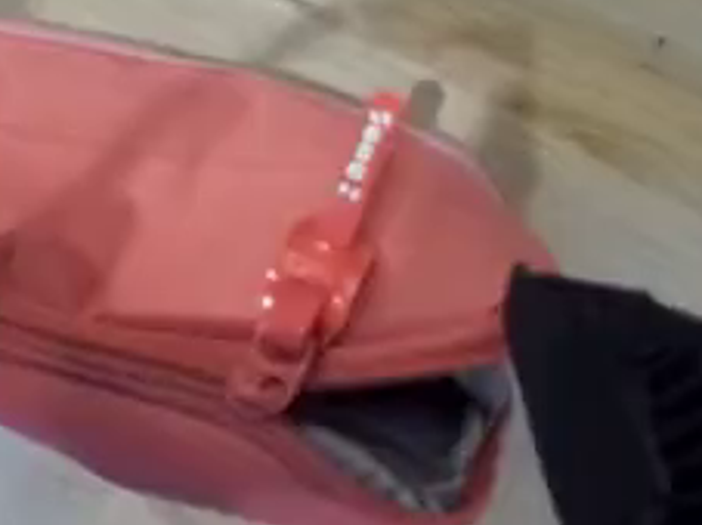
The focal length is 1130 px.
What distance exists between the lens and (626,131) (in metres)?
0.289

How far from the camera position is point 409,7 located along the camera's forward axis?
11.28 inches

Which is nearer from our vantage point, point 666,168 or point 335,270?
point 335,270

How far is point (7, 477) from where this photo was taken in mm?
316

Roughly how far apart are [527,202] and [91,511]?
147mm

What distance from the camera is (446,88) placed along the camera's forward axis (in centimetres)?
28.9

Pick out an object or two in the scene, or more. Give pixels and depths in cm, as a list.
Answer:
- bag [72,214]: 23.6 cm

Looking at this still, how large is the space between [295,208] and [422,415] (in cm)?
5.0

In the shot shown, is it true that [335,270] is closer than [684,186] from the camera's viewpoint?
Yes

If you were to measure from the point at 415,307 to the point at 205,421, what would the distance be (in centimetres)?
4.7

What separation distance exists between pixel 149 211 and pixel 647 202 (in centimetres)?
12.8

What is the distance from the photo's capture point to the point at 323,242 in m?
0.225

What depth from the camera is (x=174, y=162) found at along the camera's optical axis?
0.243 m

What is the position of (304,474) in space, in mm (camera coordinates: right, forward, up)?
(-9, 220, -41)

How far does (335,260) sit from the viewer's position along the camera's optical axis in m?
0.223

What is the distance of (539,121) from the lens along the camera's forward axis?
290 mm

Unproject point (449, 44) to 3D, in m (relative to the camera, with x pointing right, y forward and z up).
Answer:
(0.024, 0.287, 0.055)
